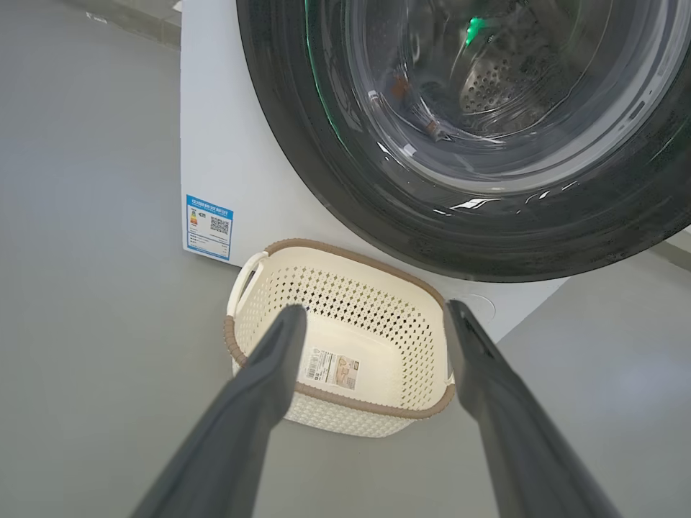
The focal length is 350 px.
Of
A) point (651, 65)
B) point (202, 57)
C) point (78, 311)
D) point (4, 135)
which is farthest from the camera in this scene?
point (4, 135)

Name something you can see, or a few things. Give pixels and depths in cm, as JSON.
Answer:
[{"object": "basket", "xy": [358, 406], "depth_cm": 35.8}]

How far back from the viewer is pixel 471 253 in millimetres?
387

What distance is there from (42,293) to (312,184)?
0.400 meters

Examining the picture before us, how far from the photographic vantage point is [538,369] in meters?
0.643

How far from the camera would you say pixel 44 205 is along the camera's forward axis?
0.586m

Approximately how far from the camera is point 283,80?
13.49 inches

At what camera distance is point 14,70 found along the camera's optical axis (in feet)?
2.494

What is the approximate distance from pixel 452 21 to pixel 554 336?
677 millimetres

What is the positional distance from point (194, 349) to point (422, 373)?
1.045ft

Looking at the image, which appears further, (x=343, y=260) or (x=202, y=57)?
(x=343, y=260)

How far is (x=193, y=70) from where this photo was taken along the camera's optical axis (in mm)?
381

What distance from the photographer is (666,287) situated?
3.418 feet

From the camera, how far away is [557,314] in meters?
0.783

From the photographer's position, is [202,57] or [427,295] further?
[427,295]

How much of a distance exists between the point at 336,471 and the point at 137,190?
1.902ft

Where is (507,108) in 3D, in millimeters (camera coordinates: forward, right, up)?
(361, 179, 167)

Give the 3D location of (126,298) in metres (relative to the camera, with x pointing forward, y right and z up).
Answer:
(0.523, -0.309, -0.056)
